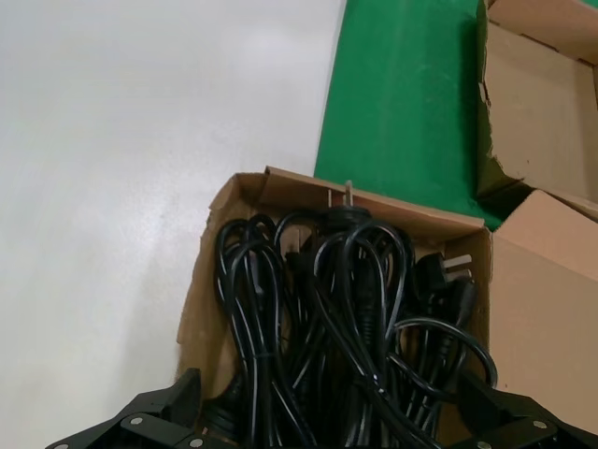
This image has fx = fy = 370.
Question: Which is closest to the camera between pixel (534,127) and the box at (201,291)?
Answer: the box at (201,291)

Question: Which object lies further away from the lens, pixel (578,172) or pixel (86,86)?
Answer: pixel (578,172)

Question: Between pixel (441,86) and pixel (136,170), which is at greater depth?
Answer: pixel (441,86)

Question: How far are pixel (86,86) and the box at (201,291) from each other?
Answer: 197 millimetres

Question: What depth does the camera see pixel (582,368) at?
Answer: 310 millimetres

